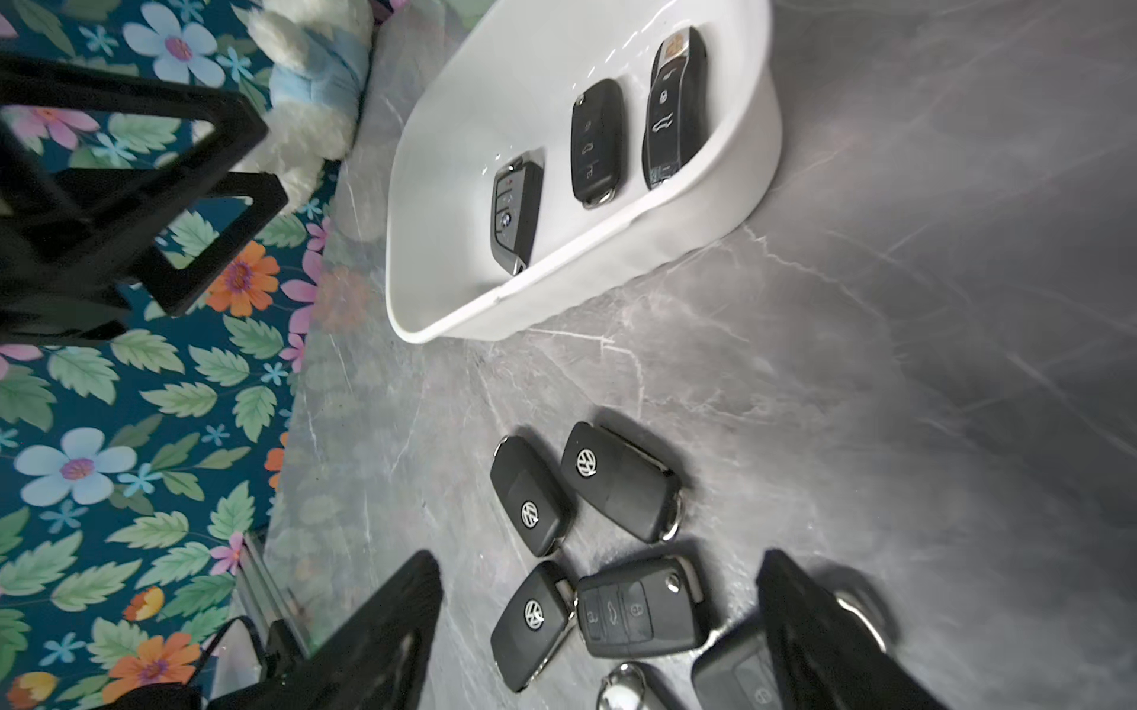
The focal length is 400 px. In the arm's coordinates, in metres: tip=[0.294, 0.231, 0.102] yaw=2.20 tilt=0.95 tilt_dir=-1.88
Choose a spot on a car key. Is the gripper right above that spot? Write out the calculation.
Car key: pixel (617, 477)
Going straight down, the gripper lands at: (733, 524)
Offset right in the picture ≈ -0.047 m
Offset up in the picture ≈ 0.017 m
Picture right, in the arm's axes = (cos(yaw), sin(yaw)) = (cos(2.20), sin(2.20)) = (-0.589, 0.808)
Picture up, in the arm's axes = (-sin(yaw), cos(yaw)) = (-0.808, -0.589)
Move = offset right × picture right + offset up × picture up = -0.047 × (-0.589, 0.808) + 0.017 × (-0.808, -0.589) = (0.014, -0.048) m
Goal = tip + move = (0.294, 0.231) + (0.014, -0.048) = (0.308, 0.183) m
Length of the move = √(0.014² + (-0.048)²) = 0.050 m
Lined up (within 0.02 m)? 0.050 ≥ 0.02, so no
